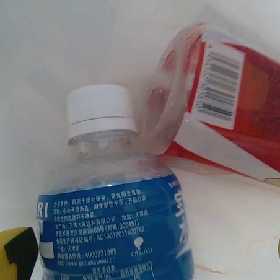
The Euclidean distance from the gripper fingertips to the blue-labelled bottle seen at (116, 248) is 2.0 cm.
